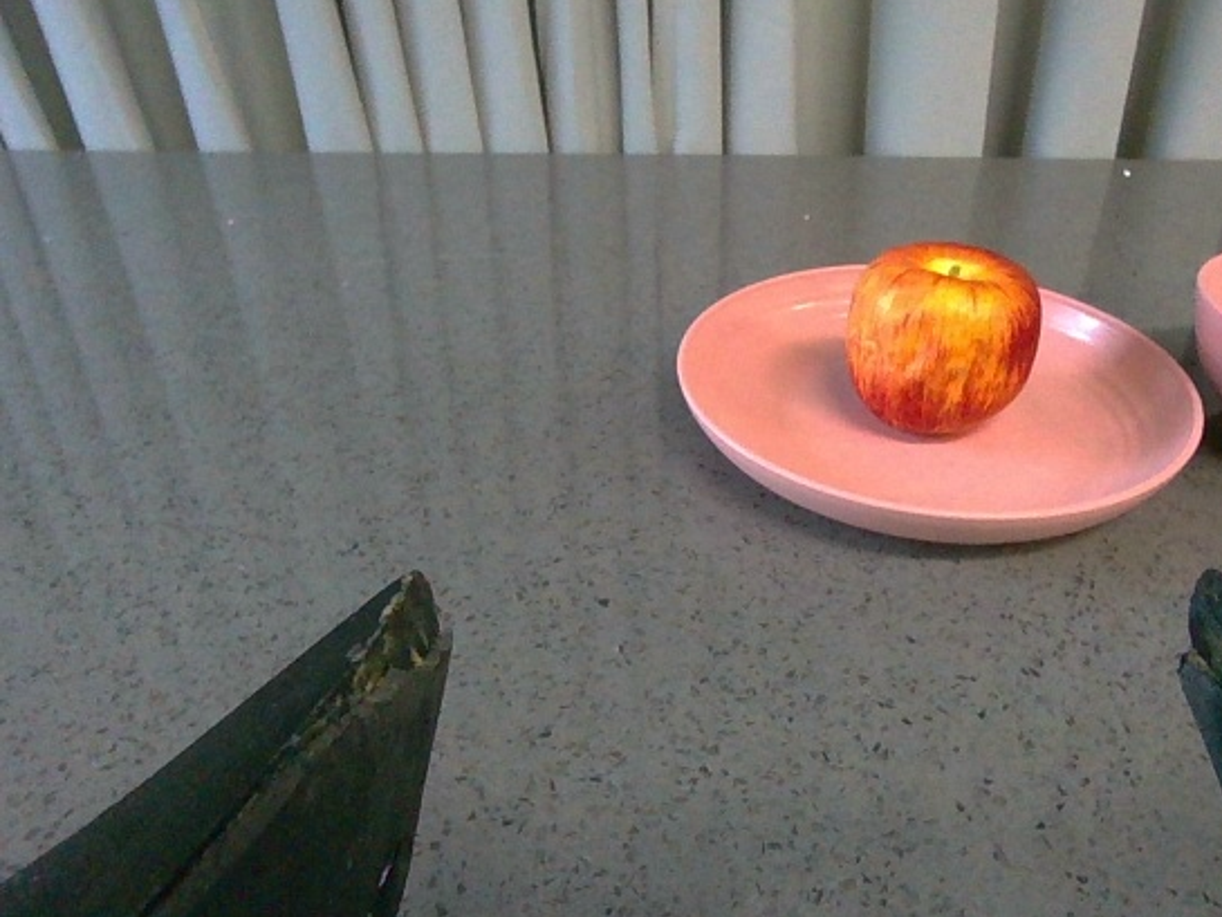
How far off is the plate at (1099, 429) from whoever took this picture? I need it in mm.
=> 342 mm
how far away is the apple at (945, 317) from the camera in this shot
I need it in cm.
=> 30.1 cm
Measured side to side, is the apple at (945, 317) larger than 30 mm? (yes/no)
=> yes
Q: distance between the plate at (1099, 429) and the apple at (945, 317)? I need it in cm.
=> 9.0 cm
